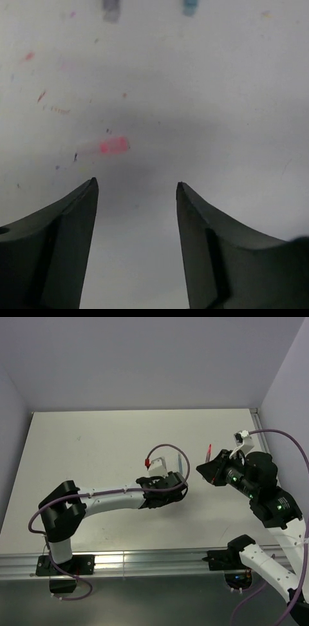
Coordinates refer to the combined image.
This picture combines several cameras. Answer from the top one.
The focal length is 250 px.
The small pink cap at (113, 145): left or right of the hand?

left

Where along the depth axis is the small pink cap at (113, 145), counting from the camera?

8.4 in

